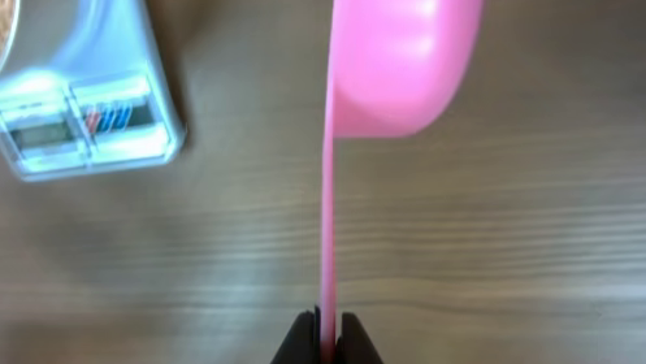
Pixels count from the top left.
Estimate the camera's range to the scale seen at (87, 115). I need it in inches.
12.4 inches
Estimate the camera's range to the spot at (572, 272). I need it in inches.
11.4 inches
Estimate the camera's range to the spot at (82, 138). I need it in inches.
12.8 inches
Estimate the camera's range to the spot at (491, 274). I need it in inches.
12.0 inches
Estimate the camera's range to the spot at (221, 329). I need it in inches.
15.0 inches
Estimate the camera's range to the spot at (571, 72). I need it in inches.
9.9 inches
